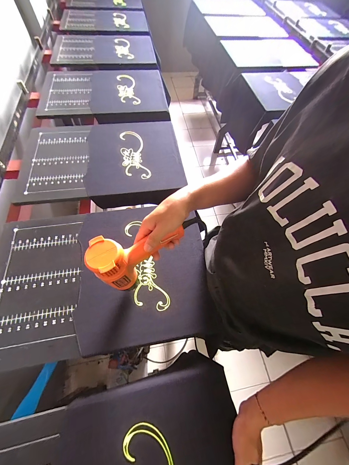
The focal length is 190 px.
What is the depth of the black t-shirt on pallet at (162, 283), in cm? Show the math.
Edges: (145, 207), (144, 345)
Physical size: about 39.7 cm
Size in the image = sqrt((145 - 144)^2 + (345 - 207)^2) = 138 px
Distance = focal length * physical size / size in the image = 190 * 39.7 / 138 = 54.7 cm
